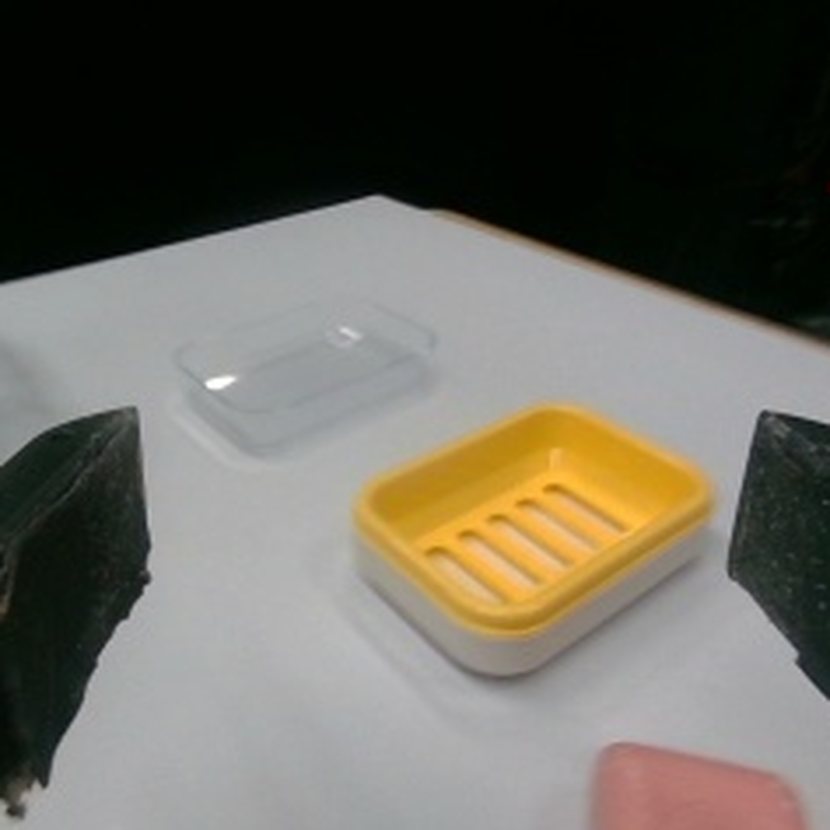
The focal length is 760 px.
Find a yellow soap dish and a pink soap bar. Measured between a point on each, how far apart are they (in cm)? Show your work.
Yellow soap dish: at (527, 527), depth: about 32.3 cm
Pink soap bar: at (670, 796), depth: about 20.0 cm
Offset in the image plane: about 5.5 cm
Depth offset = 32.3 - 20.0 = 12.3 cm
Straight-line distance = sqrt(offset in the image plane^2 + depth offset^2) = sqrt(5.5^2 + 12.3^2) = 13.5 cm
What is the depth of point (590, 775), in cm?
23.6
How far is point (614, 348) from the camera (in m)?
0.474
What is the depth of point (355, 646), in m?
0.283
